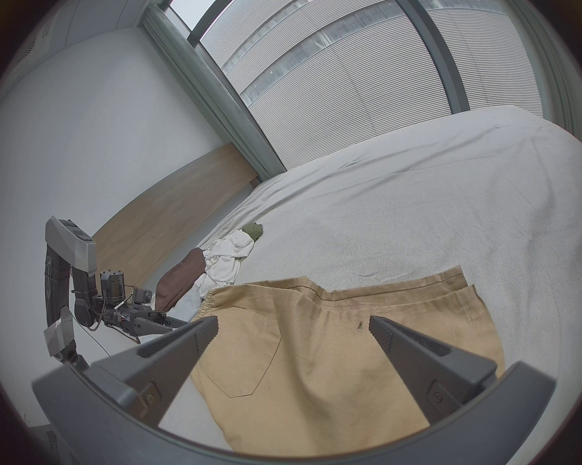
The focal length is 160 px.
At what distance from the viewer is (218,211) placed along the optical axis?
1155 mm

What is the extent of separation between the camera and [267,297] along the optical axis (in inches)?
10.09

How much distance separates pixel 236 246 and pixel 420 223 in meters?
0.473

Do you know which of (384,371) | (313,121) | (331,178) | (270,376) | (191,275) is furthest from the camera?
(313,121)

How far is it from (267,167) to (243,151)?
25.8 cm

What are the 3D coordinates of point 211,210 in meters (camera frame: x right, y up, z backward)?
(-0.553, 0.157, -1.078)

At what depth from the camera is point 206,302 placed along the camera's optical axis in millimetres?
314

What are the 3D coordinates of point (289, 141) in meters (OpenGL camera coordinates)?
(-0.013, 0.731, -1.219)

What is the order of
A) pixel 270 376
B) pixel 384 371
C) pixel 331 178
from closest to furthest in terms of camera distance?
pixel 384 371, pixel 270 376, pixel 331 178

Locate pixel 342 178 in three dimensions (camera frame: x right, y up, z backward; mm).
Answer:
(174, 185, -532)

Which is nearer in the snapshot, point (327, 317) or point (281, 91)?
point (327, 317)

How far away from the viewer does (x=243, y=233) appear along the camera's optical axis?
1.764 feet

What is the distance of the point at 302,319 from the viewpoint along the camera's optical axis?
177mm

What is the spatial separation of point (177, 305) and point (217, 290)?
258 millimetres

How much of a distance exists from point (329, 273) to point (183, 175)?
1.156 metres

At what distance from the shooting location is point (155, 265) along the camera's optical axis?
75.9 centimetres

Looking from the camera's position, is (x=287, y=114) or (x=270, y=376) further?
(x=287, y=114)

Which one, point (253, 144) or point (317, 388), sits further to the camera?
point (253, 144)

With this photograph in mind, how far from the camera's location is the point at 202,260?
56.2 cm

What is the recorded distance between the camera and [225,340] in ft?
0.715

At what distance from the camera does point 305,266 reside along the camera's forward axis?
307 mm

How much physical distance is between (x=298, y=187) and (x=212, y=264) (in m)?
0.477

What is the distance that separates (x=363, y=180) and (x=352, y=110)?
81.1cm
